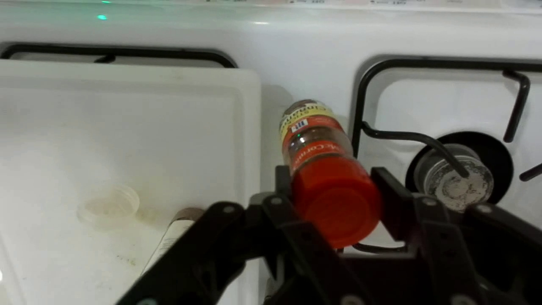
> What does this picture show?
A black gripper is at a red-capped spice bottle above a white stovetop with black grates and a white board or tray on the left.
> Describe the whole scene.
The view looks down on a white stove with black metal grates. A flat white board or tray covers the left side, with a clear round item on it, and a burner is visible on the right. A black gripper reaches in from the bottom, around a small bottle with a red top.
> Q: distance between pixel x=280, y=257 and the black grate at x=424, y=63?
219 mm
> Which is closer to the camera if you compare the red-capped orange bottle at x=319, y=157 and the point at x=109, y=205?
The red-capped orange bottle
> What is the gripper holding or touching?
It appears to be holding a small bottle with a red cap.
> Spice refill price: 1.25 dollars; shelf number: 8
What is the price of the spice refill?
1.25 dollars
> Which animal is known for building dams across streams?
Beavers are known for building dams across streams.
